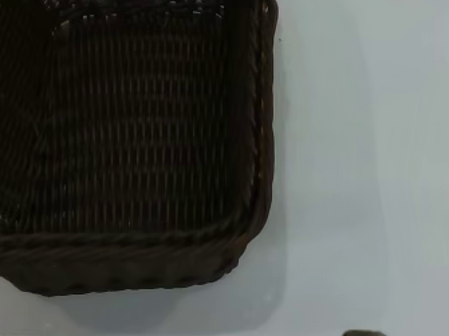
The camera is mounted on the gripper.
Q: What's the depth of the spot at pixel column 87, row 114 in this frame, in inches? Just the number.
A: 22.7
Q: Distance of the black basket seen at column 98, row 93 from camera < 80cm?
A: Yes
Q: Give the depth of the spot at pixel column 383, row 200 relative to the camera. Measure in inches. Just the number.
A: 20.8
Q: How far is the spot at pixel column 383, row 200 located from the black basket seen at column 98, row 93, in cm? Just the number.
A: 21.5
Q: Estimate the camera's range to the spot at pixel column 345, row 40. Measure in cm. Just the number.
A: 60.6
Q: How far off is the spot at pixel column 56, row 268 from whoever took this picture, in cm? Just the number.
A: 44.6
